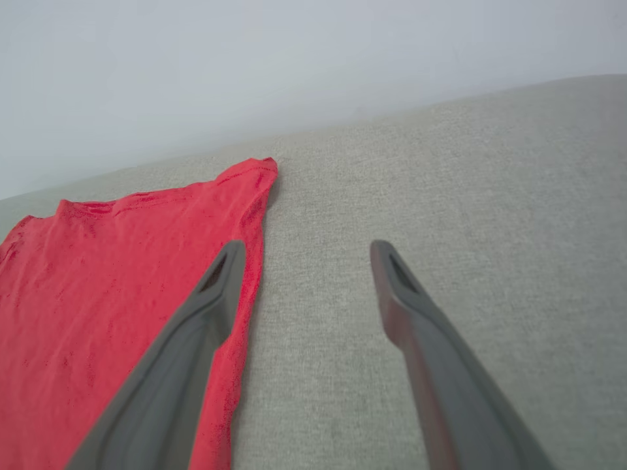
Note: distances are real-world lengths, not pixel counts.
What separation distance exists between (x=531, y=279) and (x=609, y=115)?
197 millimetres

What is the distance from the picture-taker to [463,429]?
0.057 metres

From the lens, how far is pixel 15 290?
0.296 m

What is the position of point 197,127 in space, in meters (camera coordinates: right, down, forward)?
(-0.207, -0.192, 0.556)

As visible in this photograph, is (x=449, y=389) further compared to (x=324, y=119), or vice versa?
(x=324, y=119)

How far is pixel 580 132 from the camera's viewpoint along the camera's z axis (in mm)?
262

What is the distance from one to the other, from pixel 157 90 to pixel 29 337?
412 millimetres

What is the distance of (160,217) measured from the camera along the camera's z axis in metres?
0.310

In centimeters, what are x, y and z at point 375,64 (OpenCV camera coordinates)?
(9.0, -25.2, 46.5)

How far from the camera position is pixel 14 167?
2.146 feet

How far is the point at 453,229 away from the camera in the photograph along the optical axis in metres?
0.225

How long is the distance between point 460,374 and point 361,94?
1.659 feet

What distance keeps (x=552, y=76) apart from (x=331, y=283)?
0.499 m

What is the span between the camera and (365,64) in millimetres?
465

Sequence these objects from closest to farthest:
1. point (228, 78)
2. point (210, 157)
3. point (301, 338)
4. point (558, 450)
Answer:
point (558, 450)
point (301, 338)
point (210, 157)
point (228, 78)

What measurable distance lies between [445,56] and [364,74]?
11.7 cm

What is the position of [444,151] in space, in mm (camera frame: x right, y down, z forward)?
(115, -74, 282)

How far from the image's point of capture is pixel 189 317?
0.248 feet

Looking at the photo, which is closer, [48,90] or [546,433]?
[546,433]

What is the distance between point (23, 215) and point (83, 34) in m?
0.278

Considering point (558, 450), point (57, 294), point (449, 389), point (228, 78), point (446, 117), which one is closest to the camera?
point (449, 389)

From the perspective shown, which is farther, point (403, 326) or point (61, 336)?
point (61, 336)

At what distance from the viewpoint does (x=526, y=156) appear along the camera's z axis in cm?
25.6
